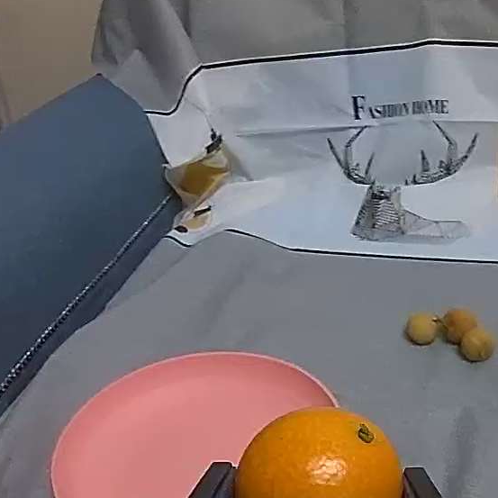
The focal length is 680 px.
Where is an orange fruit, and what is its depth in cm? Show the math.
Location: (318, 477)
Opposite edges: (235, 488), (402, 488)
Span in the image = 402 - 235 = 167 px
True span ≈ 3.3 cm
Distance = focal length * true span / span in the image = 680 * 3.3 / 167 = 13.4 cm
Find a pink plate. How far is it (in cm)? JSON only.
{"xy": [143, 437], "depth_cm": 47.3}
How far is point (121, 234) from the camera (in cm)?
67.3
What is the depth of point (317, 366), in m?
0.54
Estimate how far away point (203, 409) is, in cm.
49.2
